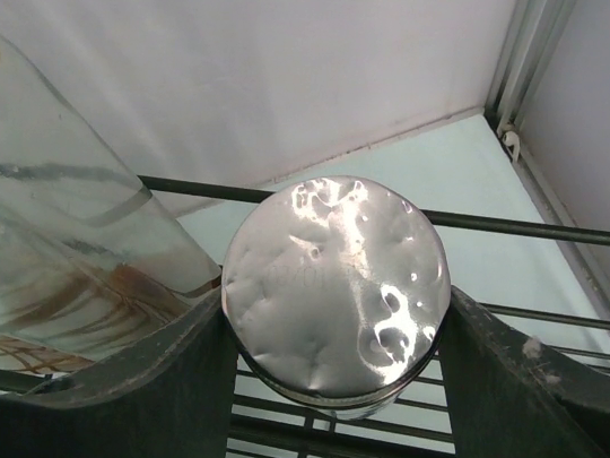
[request] Would you say the spot at pixel (3, 123) or the spot at pixel (424, 3) is farther from the camera?
[reply] That's the spot at pixel (424, 3).
[request] Which is further off, the spot at pixel (399, 107) or the spot at pixel (526, 284)?
[reply] the spot at pixel (399, 107)
[request] From the spot at pixel (3, 123), how far is the spot at pixel (558, 251)?
[reply] About 40.6 cm, straight-line.
[request] Of the spot at pixel (69, 92) and the spot at pixel (558, 251), which lies nearer to the camera?
[reply] Going with the spot at pixel (69, 92).
[request] How far does the camera sit from the spot at pixel (351, 311)?
[reply] 11.2 cm, roughly.
